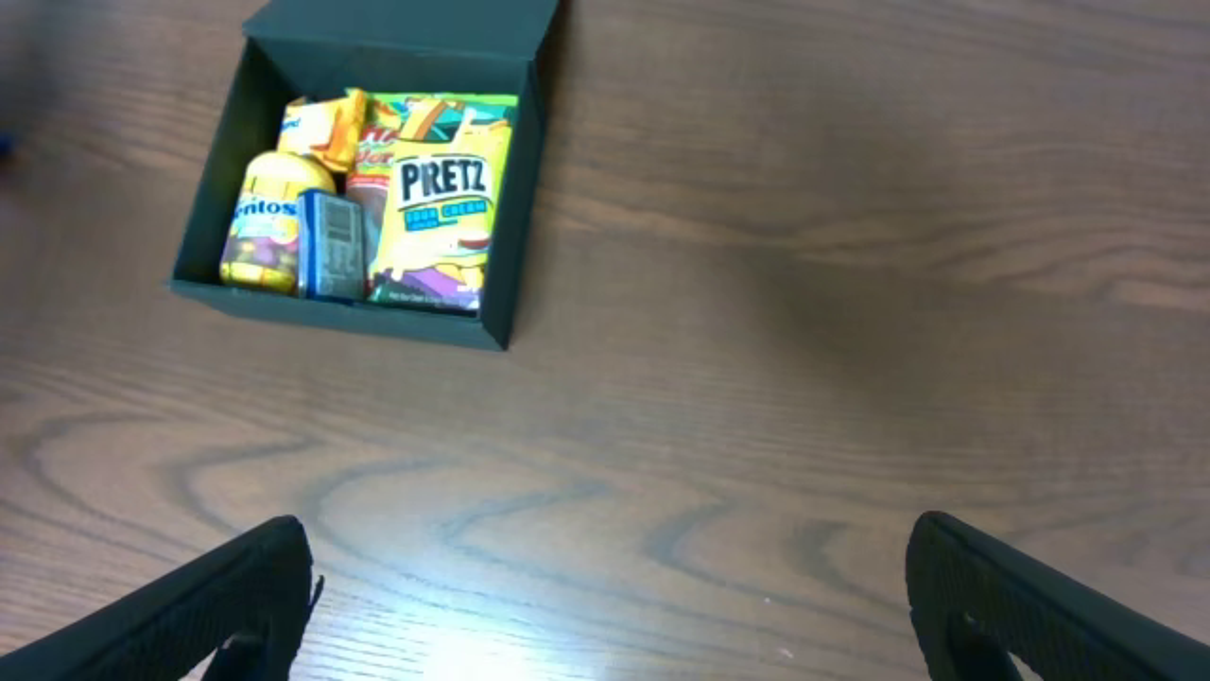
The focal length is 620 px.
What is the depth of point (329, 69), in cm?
43.0
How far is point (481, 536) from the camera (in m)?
0.405
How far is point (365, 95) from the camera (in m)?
0.449
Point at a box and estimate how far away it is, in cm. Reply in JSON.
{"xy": [380, 46], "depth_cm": 40.1}
